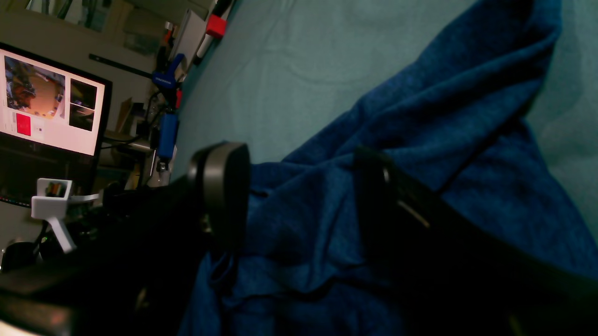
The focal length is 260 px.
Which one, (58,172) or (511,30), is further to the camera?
(58,172)

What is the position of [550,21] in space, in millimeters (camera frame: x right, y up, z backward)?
(82, 48, -82)

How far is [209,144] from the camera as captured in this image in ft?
1.427

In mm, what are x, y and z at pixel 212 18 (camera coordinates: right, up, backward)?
(-175, 299, -507)

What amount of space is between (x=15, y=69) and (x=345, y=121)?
0.957m

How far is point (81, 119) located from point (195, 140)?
1.955ft

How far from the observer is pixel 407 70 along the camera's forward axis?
0.126 meters

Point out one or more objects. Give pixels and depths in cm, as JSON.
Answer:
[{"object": "t-shirt", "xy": [444, 102], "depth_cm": 10.3}]

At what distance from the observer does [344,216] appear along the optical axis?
13.4 cm

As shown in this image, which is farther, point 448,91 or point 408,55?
point 408,55

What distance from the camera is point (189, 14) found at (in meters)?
0.669

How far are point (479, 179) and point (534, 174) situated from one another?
17 mm

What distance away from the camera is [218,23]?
504 mm

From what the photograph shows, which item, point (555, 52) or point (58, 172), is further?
point (58, 172)

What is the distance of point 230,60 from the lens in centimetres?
43.4

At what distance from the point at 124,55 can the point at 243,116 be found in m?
2.233

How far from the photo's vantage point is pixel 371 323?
0.125 m

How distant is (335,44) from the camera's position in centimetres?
20.9
